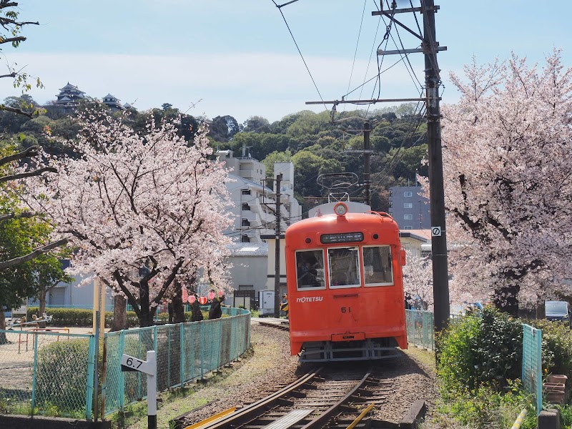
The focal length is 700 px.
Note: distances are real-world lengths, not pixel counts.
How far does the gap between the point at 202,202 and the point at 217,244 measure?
11.1 ft

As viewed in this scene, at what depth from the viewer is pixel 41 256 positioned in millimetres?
20047

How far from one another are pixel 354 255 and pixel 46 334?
6558 millimetres

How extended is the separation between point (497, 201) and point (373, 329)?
7.72 m

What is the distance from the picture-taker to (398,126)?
65.5 meters

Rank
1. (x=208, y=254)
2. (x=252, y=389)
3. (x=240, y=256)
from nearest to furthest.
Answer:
(x=252, y=389) < (x=208, y=254) < (x=240, y=256)

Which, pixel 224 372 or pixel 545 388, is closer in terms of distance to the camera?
pixel 545 388

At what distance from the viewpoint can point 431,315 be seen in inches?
757

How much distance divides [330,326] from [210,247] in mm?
6852

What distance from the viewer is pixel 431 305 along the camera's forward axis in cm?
3969

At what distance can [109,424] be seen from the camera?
1026cm

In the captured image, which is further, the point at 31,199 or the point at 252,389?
the point at 31,199

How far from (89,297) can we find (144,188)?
33.8m

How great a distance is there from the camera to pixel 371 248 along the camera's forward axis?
47.7ft

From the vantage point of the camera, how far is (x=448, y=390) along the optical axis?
11.6 m

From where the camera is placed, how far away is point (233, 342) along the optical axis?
62.5 ft

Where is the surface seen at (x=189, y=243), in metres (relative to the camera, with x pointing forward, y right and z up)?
(18.72, -2.56, -0.77)

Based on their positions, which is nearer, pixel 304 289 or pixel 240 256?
pixel 304 289

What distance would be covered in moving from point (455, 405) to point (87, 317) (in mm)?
34016

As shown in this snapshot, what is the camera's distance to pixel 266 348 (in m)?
23.0

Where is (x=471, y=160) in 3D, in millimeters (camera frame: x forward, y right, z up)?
(20562, 5433, 1581)

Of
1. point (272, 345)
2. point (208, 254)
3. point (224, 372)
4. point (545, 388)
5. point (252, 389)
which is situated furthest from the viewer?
point (272, 345)

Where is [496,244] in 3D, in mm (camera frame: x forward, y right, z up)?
(19797, 5936, -836)
